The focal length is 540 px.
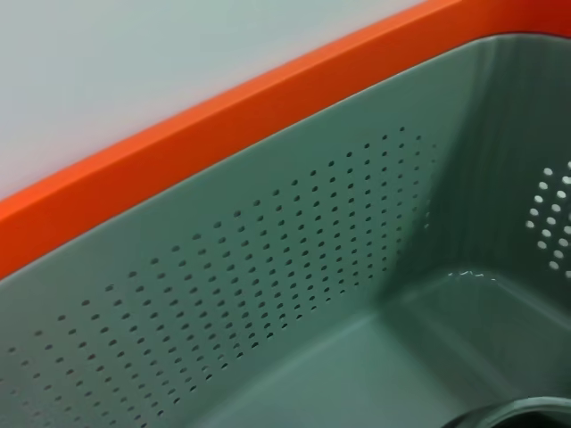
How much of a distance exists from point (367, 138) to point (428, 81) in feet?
0.122

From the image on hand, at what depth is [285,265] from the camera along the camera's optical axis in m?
0.273

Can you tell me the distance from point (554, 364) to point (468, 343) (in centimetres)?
4.6

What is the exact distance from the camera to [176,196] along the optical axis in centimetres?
20.6

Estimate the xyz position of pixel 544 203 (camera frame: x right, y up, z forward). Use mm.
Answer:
(142, 7, 293)

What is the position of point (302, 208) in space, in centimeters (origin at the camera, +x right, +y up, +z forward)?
(1.1, 0.4, 25.2)

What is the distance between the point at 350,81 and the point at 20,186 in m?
0.129

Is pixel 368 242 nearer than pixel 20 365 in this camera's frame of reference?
No

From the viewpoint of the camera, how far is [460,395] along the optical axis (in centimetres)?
30.6

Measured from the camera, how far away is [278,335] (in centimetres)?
31.0

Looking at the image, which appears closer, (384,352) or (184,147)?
(184,147)

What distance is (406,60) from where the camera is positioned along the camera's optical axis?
0.231 meters

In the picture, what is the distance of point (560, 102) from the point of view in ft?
0.827

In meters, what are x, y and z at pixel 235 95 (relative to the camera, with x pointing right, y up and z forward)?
(-0.016, 0.045, 0.201)

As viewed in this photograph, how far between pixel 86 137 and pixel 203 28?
2.13 inches

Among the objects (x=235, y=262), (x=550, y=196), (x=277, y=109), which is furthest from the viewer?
(x=550, y=196)

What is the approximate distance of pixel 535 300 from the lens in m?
0.333

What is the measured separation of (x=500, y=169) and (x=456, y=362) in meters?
0.114

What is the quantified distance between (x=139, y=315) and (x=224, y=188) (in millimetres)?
68

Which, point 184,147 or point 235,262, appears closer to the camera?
point 184,147

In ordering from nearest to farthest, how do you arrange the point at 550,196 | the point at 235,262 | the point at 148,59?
the point at 148,59 → the point at 235,262 → the point at 550,196

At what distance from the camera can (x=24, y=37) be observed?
0.513ft

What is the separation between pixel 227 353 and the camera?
29.1 centimetres
